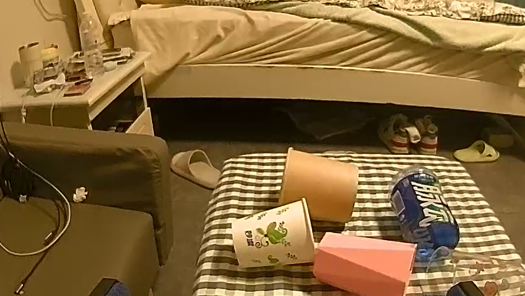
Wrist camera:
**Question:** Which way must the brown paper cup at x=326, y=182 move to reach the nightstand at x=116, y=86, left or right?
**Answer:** Left

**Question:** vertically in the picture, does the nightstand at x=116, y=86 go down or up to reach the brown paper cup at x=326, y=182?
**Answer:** Down

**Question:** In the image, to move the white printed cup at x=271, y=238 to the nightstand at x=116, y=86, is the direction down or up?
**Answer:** Up

